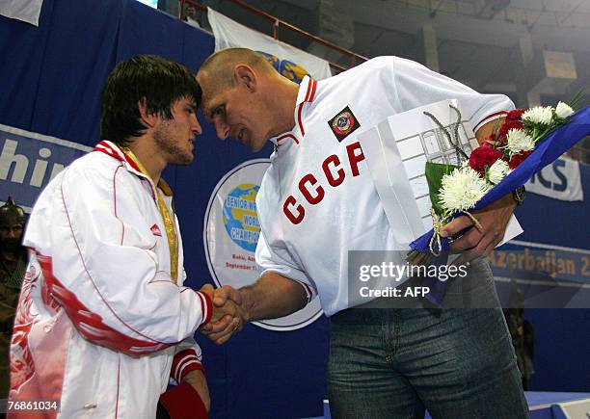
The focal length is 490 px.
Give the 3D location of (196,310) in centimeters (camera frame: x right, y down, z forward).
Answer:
(-27, 27, 131)

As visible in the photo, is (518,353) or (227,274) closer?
(227,274)

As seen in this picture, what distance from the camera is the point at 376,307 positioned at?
1294mm

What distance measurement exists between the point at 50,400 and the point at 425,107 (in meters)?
1.23

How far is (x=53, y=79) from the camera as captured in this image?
3299mm

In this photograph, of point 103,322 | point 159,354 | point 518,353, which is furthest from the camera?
point 518,353

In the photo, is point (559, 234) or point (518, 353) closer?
point (518, 353)

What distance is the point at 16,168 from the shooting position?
3.05 meters

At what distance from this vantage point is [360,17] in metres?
12.8

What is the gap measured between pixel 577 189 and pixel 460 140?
748 cm

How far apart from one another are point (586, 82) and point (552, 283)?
9.97m

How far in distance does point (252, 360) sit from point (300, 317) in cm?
59

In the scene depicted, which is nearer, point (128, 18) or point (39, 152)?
point (39, 152)

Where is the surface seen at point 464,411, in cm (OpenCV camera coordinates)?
(41, 48, 116)

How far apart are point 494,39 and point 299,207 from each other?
49.1 ft

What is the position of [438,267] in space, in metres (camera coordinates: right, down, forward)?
(0.35, 0.14, 1.20)

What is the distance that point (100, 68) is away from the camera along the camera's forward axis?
349cm

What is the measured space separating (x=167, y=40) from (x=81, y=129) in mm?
1107

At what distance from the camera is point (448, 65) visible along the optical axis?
14.9 metres

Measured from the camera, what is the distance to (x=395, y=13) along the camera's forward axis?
13117 millimetres

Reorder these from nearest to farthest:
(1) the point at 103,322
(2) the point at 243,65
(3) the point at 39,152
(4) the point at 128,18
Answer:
(1) the point at 103,322, (2) the point at 243,65, (3) the point at 39,152, (4) the point at 128,18

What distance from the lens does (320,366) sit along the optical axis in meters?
4.23

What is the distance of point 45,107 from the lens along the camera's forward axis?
128 inches
